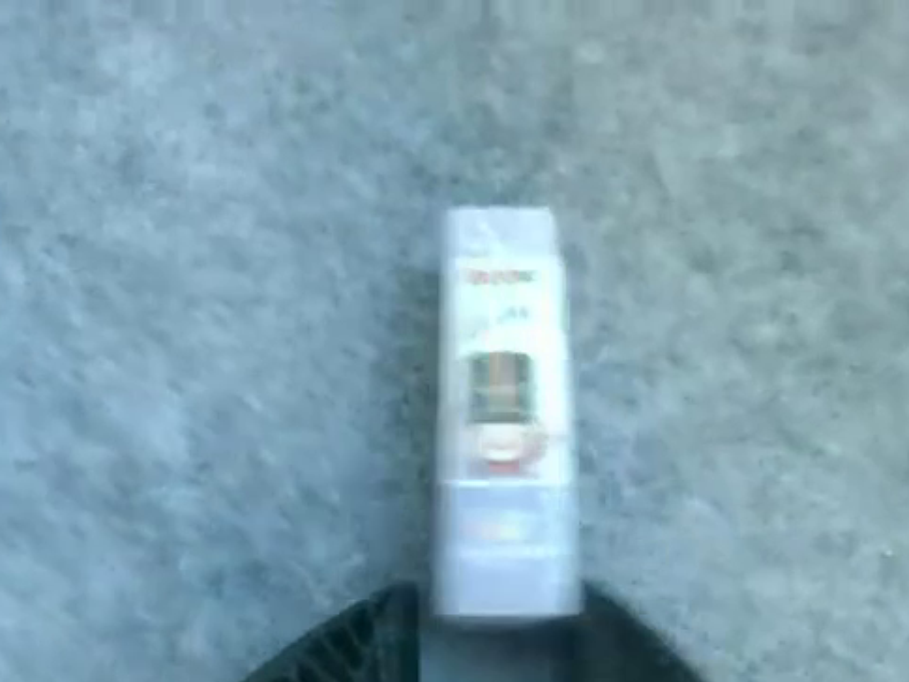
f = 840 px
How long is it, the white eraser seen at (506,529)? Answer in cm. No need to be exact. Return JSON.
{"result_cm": 6}

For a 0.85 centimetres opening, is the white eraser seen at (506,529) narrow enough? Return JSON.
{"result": false}

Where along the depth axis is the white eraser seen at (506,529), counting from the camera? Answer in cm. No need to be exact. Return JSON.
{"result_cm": 12}

